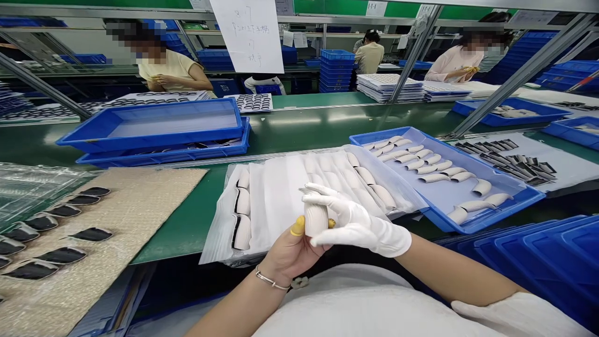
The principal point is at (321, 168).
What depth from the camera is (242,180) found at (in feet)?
1.511

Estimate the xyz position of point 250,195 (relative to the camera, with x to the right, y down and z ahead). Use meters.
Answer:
(-0.202, 0.101, 0.414)

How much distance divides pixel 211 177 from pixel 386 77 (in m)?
1.629

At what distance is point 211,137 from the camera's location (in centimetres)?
65.0

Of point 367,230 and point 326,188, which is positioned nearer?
point 367,230

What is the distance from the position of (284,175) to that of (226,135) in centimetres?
41.9

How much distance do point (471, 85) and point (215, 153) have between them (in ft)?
7.456

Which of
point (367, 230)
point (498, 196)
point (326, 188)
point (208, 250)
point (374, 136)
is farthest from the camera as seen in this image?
point (374, 136)

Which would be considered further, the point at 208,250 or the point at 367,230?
the point at 208,250

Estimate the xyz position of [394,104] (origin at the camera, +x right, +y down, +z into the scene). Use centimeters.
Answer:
(60.1, -69.2, 119.8)

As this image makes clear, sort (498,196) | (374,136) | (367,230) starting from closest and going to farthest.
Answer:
(367,230), (498,196), (374,136)

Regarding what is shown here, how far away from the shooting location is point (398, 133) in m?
0.772

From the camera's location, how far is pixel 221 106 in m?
0.795

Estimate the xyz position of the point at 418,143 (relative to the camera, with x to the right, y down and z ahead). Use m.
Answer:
(0.480, -0.165, 0.717)

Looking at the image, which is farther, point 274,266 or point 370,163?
point 370,163

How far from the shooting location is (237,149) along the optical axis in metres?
0.629

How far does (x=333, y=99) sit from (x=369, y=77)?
1.454ft

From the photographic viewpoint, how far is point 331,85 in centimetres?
222.4

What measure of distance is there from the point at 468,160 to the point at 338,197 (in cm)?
68.1

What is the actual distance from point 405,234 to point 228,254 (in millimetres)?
345

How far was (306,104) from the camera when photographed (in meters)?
2.012

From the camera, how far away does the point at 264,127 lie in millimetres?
3192

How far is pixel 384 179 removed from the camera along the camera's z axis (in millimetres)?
458
